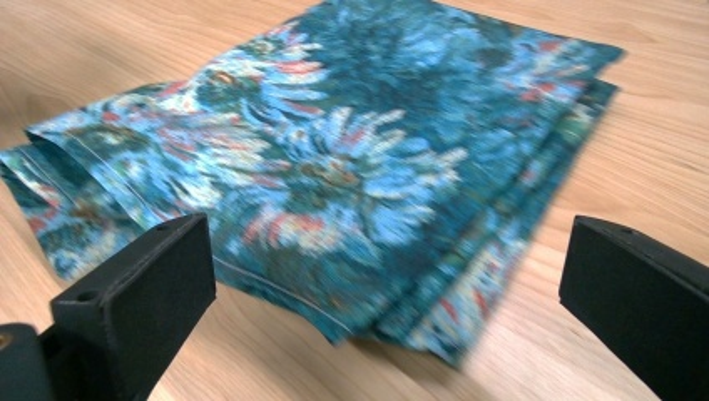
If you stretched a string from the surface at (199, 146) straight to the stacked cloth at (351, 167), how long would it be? 7.1cm
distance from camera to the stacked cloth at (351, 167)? 16.9cm
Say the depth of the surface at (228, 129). 18.0cm
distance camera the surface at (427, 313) 13.5cm
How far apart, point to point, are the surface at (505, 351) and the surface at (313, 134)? 12.9cm
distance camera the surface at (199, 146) 16.7cm
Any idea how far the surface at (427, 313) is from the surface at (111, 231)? 13.8cm
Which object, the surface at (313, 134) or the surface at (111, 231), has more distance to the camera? the surface at (313, 134)
